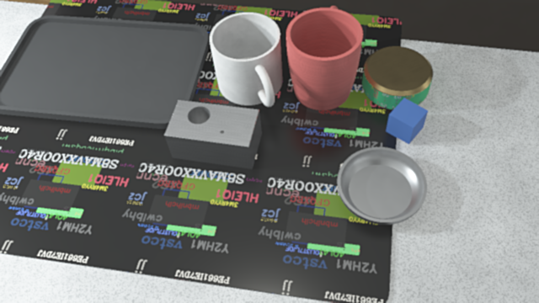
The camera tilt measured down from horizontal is 55 deg.
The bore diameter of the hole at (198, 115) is 2.7 cm.
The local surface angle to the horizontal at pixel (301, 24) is 89 deg.
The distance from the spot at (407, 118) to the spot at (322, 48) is 14.8 cm.
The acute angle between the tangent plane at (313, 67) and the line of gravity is 1 deg.
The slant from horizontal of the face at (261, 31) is 90 deg.
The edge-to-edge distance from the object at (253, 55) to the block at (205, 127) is 1.9 cm.
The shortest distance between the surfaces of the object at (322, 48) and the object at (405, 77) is 1.1 cm.
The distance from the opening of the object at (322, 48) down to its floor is 9.3 cm.
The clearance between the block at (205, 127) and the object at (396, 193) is 10.1 cm.
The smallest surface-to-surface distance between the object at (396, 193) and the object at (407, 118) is 2.8 cm.
